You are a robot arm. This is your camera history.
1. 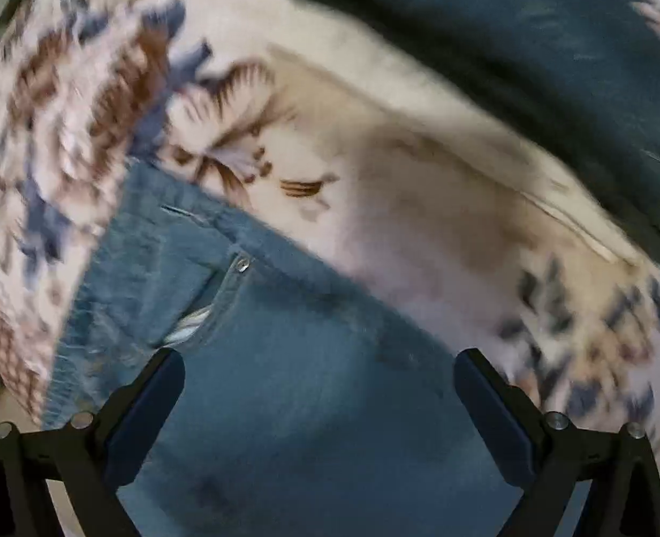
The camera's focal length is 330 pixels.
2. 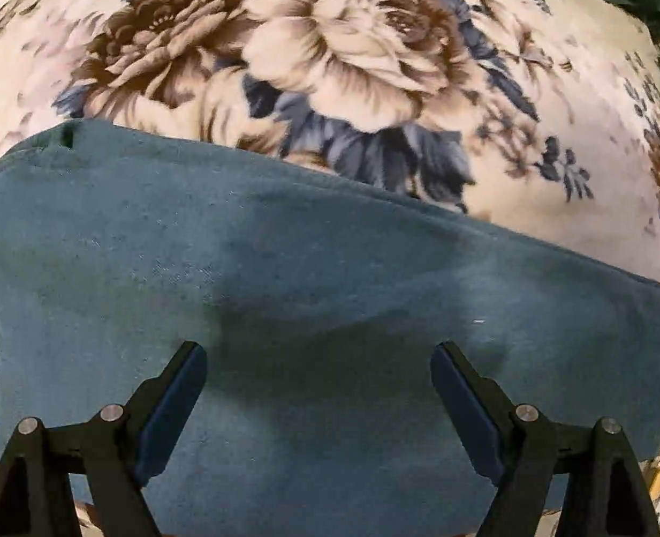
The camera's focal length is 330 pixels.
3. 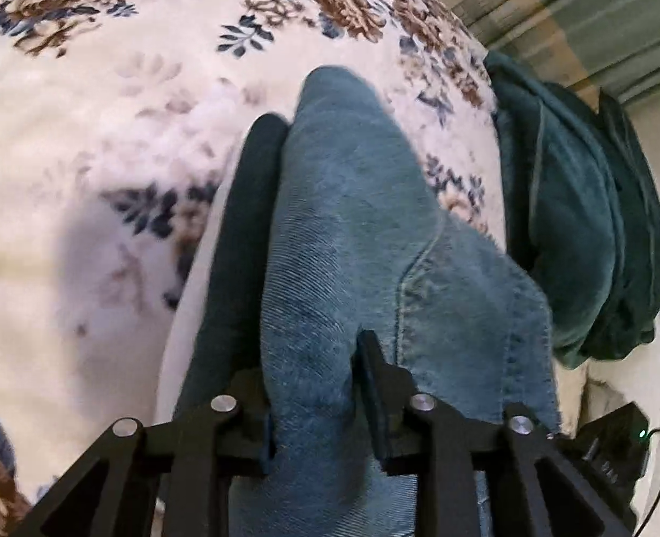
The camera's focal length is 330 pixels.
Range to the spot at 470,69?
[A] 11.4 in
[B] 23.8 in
[B] 23.8 in

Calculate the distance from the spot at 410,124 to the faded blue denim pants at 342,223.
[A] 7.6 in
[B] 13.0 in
[B] 13.0 in

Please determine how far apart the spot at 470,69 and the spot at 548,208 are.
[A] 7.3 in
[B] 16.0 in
[B] 16.0 in

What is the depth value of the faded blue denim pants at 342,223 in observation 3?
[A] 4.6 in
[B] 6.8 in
[A] 4.6 in

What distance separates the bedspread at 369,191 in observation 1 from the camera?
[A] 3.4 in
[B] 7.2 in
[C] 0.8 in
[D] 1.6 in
[B] 7.2 in

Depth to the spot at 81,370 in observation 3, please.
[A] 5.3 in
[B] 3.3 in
[A] 5.3 in

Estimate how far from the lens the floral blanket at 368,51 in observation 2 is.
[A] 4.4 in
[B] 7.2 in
[B] 7.2 in

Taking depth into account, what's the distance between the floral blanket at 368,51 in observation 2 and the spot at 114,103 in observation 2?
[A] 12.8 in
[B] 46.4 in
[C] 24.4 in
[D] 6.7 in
[D] 6.7 in

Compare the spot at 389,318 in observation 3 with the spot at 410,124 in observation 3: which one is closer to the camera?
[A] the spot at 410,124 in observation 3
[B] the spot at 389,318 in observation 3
[B] the spot at 389,318 in observation 3

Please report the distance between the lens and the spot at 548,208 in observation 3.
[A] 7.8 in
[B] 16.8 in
[B] 16.8 in

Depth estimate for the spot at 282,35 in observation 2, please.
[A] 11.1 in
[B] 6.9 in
[B] 6.9 in

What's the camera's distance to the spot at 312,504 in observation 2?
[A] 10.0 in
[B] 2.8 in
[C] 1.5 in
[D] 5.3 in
[D] 5.3 in

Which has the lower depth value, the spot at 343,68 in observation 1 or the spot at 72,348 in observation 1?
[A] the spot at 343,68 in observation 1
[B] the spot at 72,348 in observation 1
[A] the spot at 343,68 in observation 1

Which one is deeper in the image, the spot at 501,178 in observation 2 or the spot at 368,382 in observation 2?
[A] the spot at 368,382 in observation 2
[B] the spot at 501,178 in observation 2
[B] the spot at 501,178 in observation 2

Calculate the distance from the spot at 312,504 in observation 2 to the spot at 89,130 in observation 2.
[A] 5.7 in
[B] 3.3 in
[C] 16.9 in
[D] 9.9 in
[D] 9.9 in

